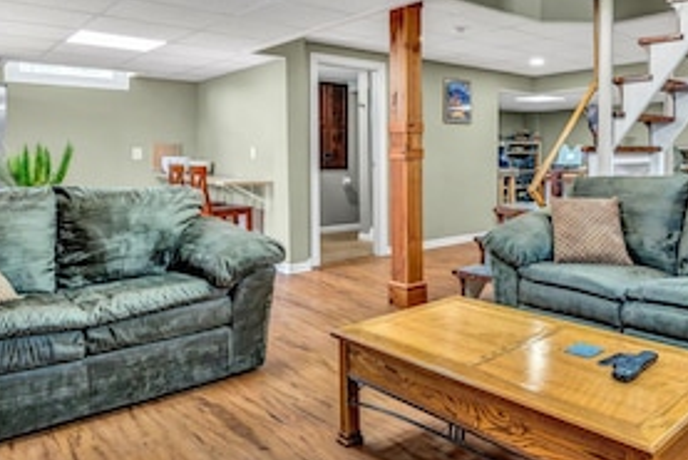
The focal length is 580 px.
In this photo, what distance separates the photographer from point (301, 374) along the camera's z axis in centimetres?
329

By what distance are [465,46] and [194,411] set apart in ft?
13.5

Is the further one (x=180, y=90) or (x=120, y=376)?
(x=180, y=90)

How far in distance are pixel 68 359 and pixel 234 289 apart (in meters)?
0.71

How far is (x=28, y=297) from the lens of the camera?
125 inches

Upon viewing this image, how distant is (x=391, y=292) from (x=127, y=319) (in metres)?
2.05

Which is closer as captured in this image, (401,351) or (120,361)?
(401,351)

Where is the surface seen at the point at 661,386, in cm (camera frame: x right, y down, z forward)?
(93, 46, 158)

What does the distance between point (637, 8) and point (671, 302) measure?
288 cm

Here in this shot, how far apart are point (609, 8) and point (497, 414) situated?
3462 mm

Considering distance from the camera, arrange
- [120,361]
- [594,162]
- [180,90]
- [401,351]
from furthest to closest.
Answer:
[180,90] → [594,162] → [120,361] → [401,351]

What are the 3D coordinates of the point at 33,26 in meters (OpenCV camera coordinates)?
(-2.16, -1.55, 4.97)

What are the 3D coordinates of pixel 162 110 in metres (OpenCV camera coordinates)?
(-2.01, -1.49, 7.81)

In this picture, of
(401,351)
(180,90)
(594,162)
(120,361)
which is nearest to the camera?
(401,351)

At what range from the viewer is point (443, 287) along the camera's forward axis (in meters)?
4.95

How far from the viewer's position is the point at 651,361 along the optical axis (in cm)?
172

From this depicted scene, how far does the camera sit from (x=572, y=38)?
493 cm

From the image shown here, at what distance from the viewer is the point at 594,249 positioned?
3096 millimetres

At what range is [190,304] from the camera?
312 cm

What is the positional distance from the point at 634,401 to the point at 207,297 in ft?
7.12

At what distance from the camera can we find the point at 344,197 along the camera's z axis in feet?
28.4

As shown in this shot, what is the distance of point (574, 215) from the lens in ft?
10.5

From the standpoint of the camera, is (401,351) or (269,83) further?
(269,83)
